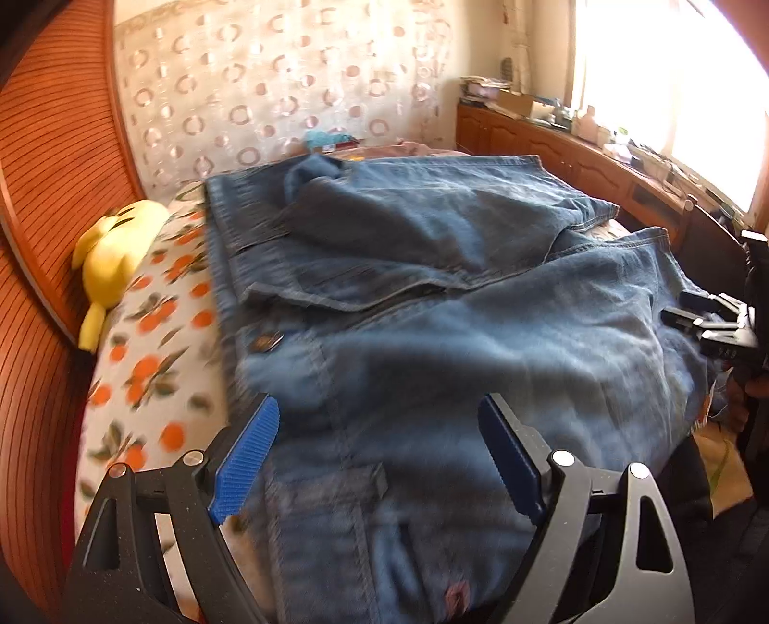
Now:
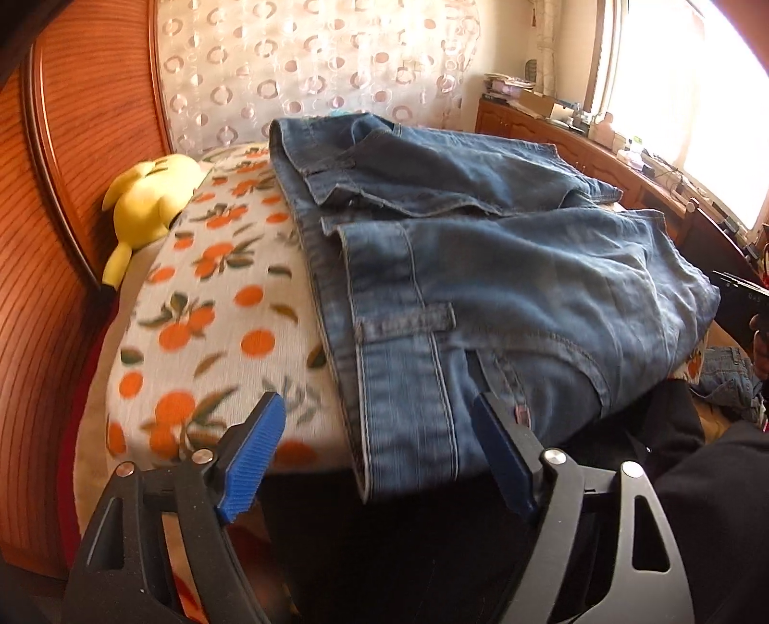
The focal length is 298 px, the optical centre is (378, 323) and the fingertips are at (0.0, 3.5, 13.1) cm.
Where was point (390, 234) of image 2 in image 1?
[301, 376]
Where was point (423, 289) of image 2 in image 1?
[349, 442]
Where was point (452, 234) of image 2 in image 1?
[385, 361]
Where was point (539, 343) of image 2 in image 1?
[489, 511]
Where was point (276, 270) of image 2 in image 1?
[196, 401]
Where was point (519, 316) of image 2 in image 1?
[468, 478]
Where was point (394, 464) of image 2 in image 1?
out of view
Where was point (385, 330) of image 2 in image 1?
[300, 503]
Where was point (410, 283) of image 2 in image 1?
[332, 436]
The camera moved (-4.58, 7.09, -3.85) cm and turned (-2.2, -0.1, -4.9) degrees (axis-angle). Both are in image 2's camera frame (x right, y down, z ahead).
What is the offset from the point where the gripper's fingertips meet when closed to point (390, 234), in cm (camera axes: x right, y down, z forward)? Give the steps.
Same point in image 1: (301, 376)
Lens distortion: small
Without the rotation = (301, 376) rotated by (2.2, 0.1, 4.9) degrees = (298, 358)
Disparity in y = 358 - 234 = 124 px
Pixels from centre = 358 - 323 = 35 px
Depth = (focal length × move down - pixels from centre × move ahead) / disparity = (298 × 7.09 - 35 × (-3.85)) / 124 = (2112.82 - (-134.75)) / 124 = 2247.57 / 124 = 18.1 cm
Right of the camera ≈ 0.8 cm
Down from the camera ≈ -5.6 cm
Offset = (right, down, depth) - fingertips = (0.8, -5.6, 18.1) - (0.0, 3.5, 13.1) = (0.8, -9.1, 5.0) cm
Would the fingertips close on that exact spot? no
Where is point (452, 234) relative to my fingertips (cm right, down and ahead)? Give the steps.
Same point in image 1: (385, 361)
Lens distortion: small
Without the rotation = (385, 361) rotated by (2.2, 0.1, 4.9) degrees = (383, 350)
Disparity in y = 350 - 234 = 116 px
Pixels from centre = 350 - 323 = 27 px
Depth = (focal length × move down - pixels from centre × move ahead) / disparity = (298 × 7.09 - 27 × (-3.85)) / 116 = (2112.82 - (-103.95)) / 116 = 2216.77 / 116 = 19.1 cm
Right of the camera ≈ 5.0 cm
Down from the camera ≈ -6.0 cm
Offset = (right, down, depth) - fingertips = (5.0, -6.0, 19.1) - (0.0, 3.5, 13.1) = (5.0, -9.5, 6.0) cm
Would the fingertips close on that exact spot? no
